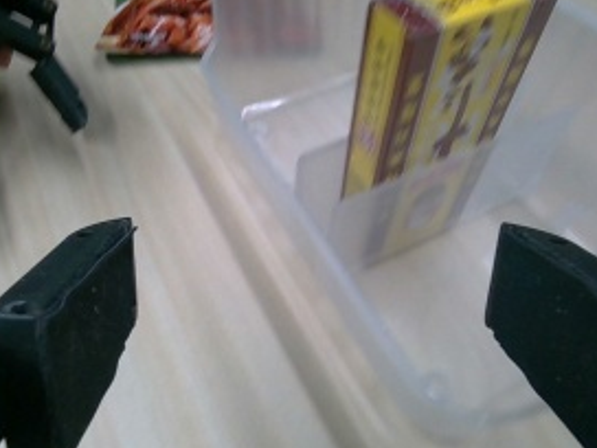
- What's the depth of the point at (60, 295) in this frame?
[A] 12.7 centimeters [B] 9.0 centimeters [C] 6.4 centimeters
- C
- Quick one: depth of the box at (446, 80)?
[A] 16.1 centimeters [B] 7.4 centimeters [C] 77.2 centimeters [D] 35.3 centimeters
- A
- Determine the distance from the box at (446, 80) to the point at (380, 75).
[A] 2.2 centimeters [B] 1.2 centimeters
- A
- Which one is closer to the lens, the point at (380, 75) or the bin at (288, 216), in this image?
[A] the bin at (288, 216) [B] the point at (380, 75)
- B
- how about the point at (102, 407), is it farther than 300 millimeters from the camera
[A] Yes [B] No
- B
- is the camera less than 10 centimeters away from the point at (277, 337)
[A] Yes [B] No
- B
